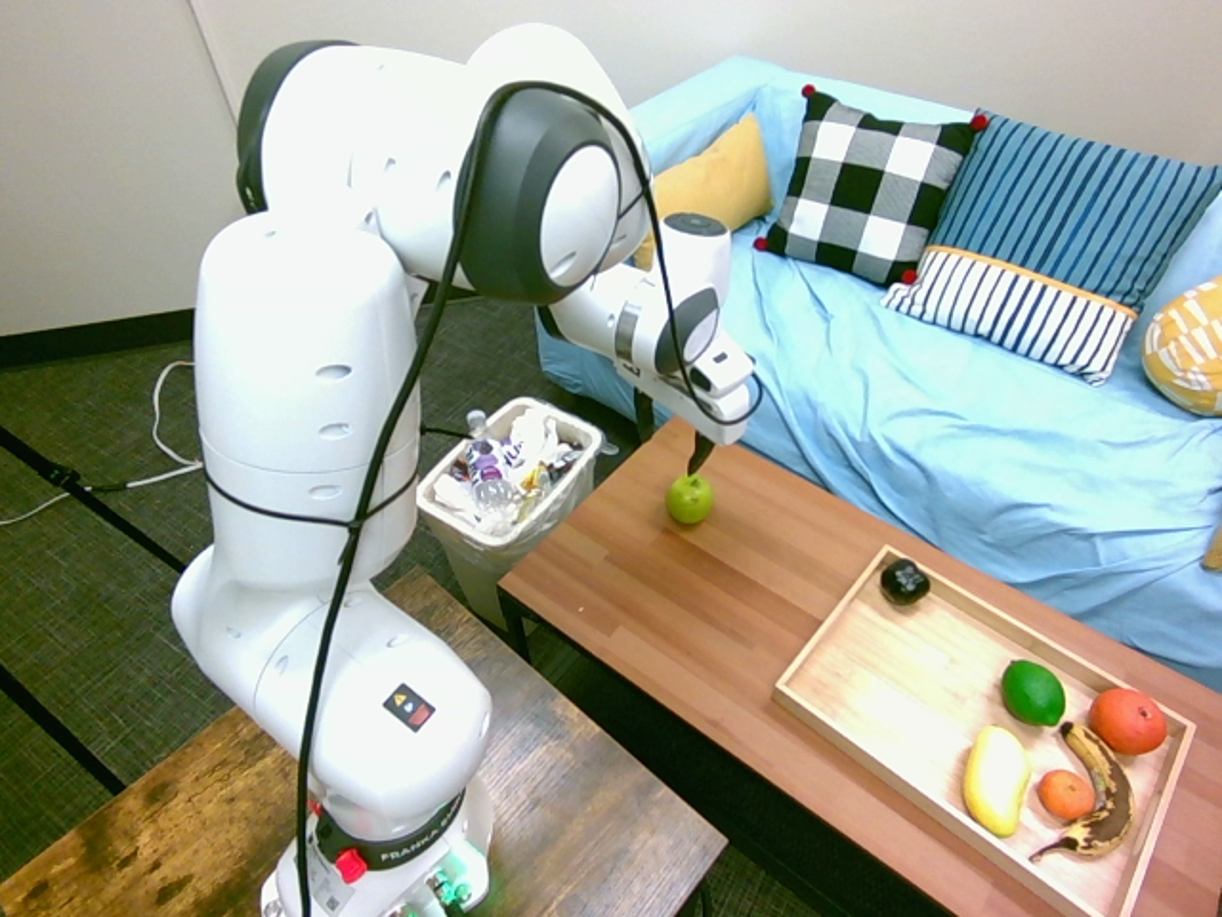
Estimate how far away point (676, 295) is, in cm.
76.0
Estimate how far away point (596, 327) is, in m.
0.784
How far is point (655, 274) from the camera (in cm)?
77.3
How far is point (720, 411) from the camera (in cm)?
88.1
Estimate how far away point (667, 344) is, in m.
0.758
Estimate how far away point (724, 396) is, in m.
0.878
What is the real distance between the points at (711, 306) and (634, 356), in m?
0.095
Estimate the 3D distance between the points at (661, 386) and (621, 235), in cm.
41.1
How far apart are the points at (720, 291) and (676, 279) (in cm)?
8.1
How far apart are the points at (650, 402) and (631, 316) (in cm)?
26.1
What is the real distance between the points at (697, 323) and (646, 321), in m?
0.055
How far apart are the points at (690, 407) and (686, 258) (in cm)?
21.4
